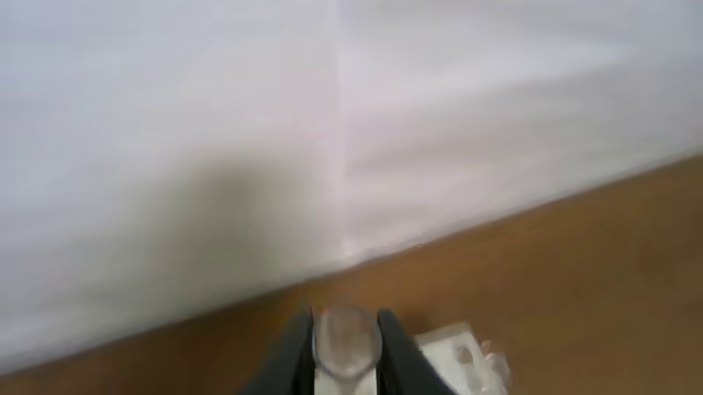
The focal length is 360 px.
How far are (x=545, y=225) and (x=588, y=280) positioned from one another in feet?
0.279

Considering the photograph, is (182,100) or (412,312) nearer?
(182,100)

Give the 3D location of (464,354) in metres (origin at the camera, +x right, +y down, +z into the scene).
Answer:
(0.099, 0.128, 0.290)

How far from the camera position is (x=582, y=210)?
19.57 inches

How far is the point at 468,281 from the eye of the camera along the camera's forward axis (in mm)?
430

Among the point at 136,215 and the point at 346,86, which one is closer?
the point at 346,86

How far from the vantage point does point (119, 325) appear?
0.399 meters

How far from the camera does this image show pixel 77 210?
27.2 cm

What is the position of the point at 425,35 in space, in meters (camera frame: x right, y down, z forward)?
(0.061, -0.121, 0.264)

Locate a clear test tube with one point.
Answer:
(348, 338)

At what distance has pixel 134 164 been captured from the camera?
0.854 ft

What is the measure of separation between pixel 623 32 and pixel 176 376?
1.804 ft

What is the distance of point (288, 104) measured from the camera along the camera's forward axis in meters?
0.269

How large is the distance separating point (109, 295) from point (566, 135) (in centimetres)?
54.1

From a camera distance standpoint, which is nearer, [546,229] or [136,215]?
[136,215]

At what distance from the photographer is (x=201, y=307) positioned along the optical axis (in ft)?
1.349

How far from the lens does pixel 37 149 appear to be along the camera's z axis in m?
0.228

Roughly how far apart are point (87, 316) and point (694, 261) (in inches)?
28.30
